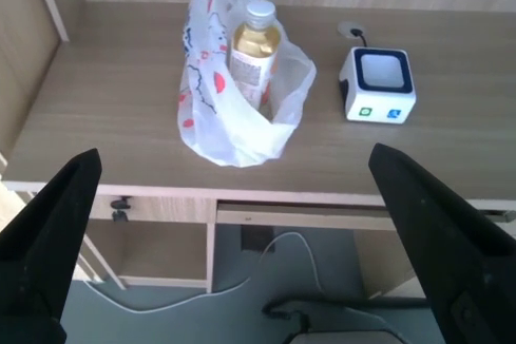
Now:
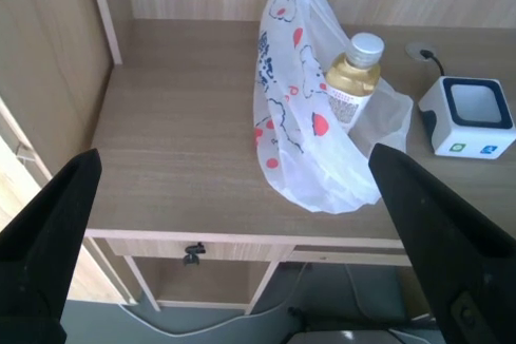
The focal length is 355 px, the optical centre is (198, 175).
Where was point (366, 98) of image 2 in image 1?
[267, 60]
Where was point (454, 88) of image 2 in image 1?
[364, 57]
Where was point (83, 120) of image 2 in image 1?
[24, 88]
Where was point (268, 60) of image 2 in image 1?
[188, 30]
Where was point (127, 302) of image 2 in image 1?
[91, 279]
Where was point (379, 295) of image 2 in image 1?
[338, 275]
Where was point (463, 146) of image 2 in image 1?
[370, 110]
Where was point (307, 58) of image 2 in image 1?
[213, 24]
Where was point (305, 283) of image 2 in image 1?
[267, 263]
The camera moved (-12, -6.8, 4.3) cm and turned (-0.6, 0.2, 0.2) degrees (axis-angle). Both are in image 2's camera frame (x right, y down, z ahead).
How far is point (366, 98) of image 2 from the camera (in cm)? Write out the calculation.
Same point in image 1: (267, 60)
Lens distortion: small
With the camera's turn undone = (267, 60) rotated by (0.6, -0.2, -0.2) degrees = (266, 56)
Parallax in x = 266 - 366 = -100 px
Pixels from centre = 266 - 198 = 68 px
Depth = (focal length * move right - pixels from centre * move ahead) / parallax = (355 * (-12) - 68 * 4.3) / (-100) = (-4260 - 292.4) / (-100) = -4552.4 / (-100) = 45.5 cm
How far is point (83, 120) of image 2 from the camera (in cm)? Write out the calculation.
Same point in image 1: (24, 88)
Lens distortion: small
With the camera's turn undone = (24, 88) rotated by (0.6, -0.2, -0.2) degrees = (22, 85)
Parallax in x = 22 - 83 = -61 px
Pixels from centre = 22 - 198 = -176 px
Depth = (focal length * move right - pixels from centre * move ahead) / parallax = (355 * (-12) - (-176) * 4.3) / (-61) = (-4260 - (-756.8)) / (-61) = -3503.2 / (-61) = 57.4 cm
